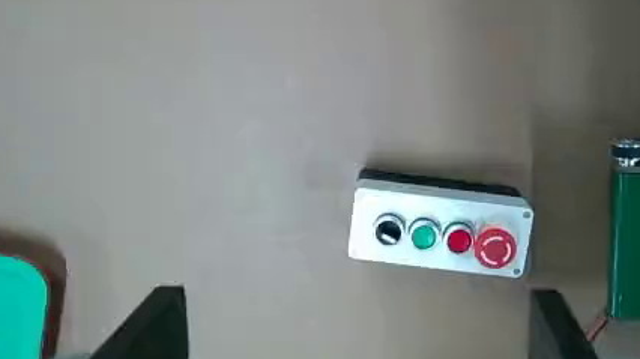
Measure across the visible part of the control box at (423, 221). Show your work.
Physical size ≈ 16.8 cm
Endpoints: (354, 212), (529, 235)
Size in the image = √((529 − 354)² + (235 − 212)²) = 177 px
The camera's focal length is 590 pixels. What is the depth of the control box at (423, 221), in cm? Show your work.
Depth = focal length × physical size ÷ size in the image = 590 × 16.8 ÷ 177 = 56.0 cm
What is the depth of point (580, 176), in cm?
61.5
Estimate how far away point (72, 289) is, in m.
0.631
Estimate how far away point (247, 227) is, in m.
0.621
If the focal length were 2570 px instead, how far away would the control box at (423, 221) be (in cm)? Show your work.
Depth = focal length × physical size ÷ size in the image = 2570 × 16.8 ÷ 177 = 243.9 cm
